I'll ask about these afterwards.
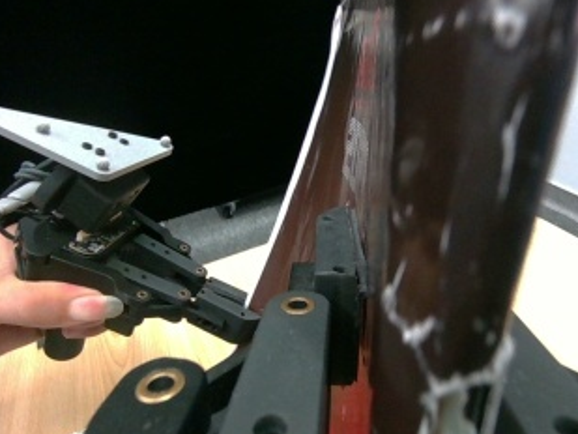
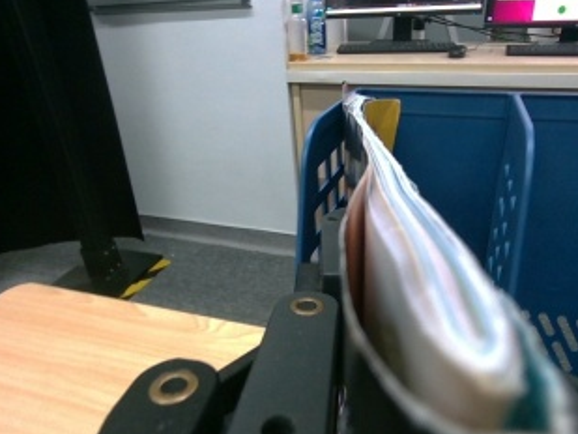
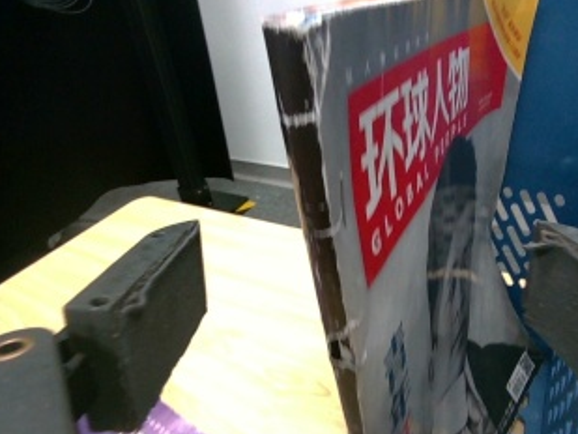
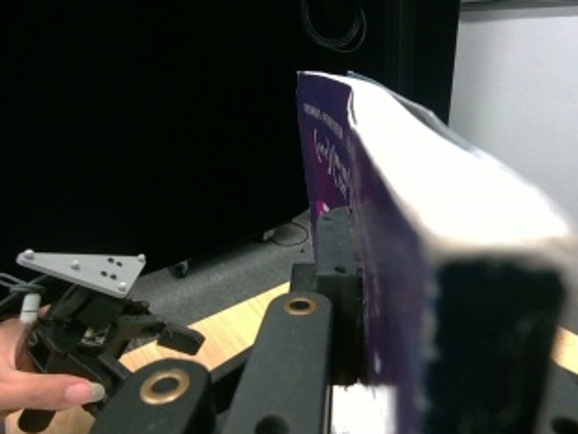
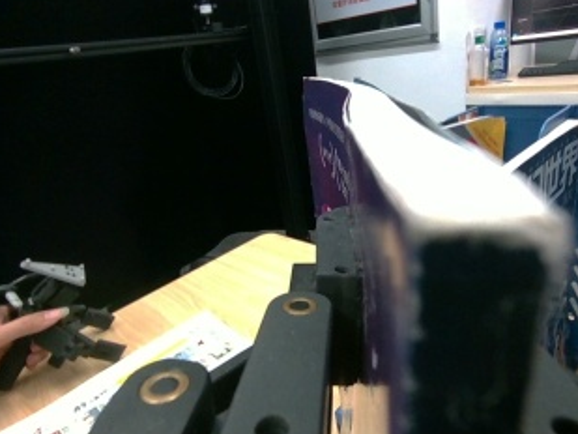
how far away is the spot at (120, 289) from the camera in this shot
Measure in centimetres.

168 cm

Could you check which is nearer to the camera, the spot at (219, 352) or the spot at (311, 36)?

The spot at (219, 352)

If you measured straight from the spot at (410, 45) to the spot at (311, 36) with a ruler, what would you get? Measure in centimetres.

38 cm

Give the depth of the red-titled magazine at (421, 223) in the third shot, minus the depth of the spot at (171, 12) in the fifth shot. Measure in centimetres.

-139 cm

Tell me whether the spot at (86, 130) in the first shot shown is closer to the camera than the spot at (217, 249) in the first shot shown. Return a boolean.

True

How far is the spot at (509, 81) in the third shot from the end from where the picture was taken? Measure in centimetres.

22 cm

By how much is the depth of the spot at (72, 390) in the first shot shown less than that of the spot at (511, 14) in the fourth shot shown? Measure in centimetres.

96 cm

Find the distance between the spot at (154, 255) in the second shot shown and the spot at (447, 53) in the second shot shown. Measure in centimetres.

136 cm

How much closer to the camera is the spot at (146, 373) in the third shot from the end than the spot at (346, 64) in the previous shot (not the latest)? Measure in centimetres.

145 cm

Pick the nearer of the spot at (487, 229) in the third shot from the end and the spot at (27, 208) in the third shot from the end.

The spot at (487, 229) in the third shot from the end

